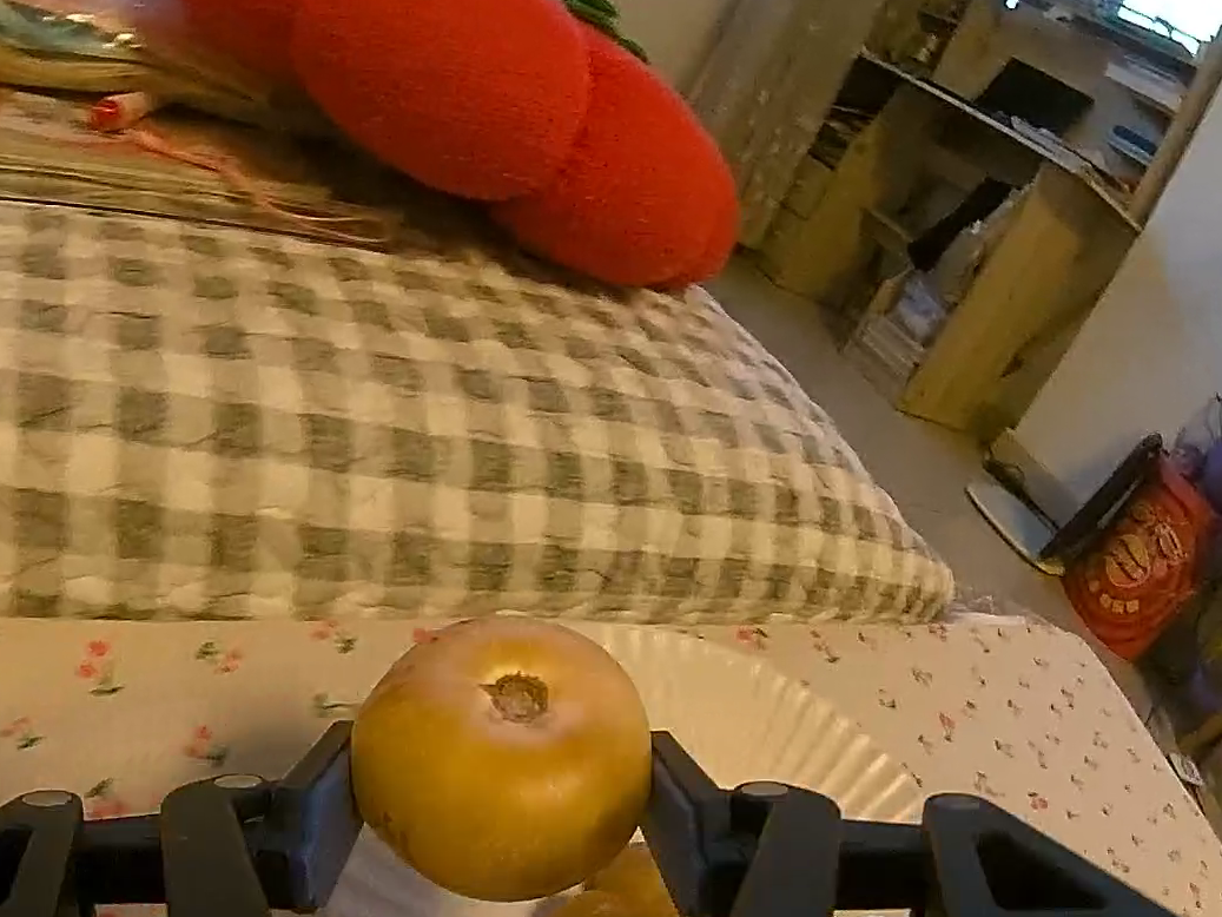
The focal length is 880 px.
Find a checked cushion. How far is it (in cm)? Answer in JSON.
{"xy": [243, 434], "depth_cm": 26.1}
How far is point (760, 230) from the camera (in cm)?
225.3
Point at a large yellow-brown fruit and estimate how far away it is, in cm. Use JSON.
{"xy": [500, 758], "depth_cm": 12.0}
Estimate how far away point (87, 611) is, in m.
0.25
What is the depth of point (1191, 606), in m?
1.32
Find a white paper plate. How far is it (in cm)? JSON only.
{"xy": [774, 717], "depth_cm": 28.5}
